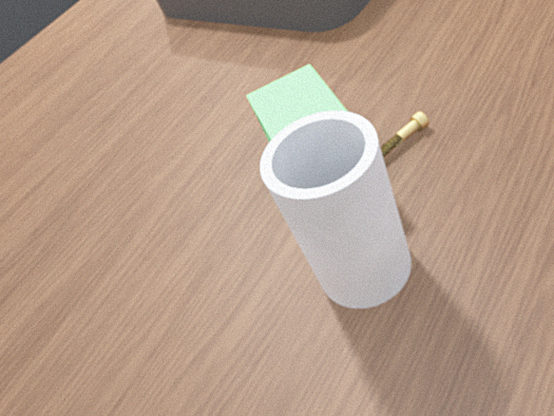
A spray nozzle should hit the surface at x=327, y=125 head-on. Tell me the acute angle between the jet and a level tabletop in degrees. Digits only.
1

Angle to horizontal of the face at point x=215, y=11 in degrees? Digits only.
90

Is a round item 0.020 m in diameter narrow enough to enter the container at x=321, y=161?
Yes.

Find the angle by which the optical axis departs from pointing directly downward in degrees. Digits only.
46

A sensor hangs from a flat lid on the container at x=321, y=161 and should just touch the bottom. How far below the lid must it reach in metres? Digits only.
0.068

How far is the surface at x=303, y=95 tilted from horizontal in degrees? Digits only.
0

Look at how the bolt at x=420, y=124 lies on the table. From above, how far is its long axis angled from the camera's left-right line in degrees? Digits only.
35

